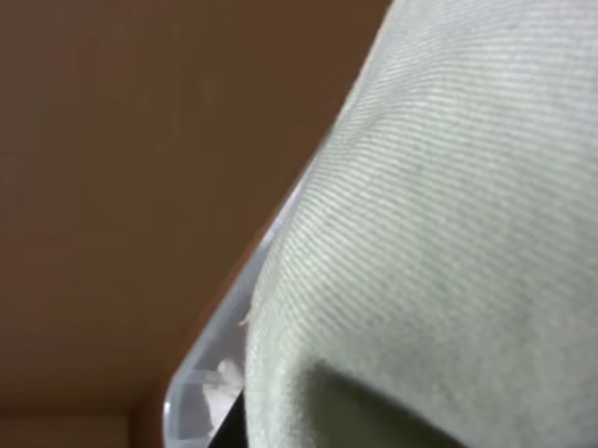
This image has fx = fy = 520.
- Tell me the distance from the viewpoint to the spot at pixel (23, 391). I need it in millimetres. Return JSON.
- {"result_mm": 682}
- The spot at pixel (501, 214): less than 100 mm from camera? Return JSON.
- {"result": true}
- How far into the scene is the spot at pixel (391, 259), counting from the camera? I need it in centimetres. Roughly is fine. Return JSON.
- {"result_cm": 7}
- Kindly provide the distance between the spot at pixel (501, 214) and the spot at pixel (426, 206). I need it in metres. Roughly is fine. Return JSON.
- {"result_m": 0.01}
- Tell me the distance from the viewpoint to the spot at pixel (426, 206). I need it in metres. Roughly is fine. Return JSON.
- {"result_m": 0.07}
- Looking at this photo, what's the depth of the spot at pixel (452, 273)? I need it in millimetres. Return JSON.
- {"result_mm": 65}
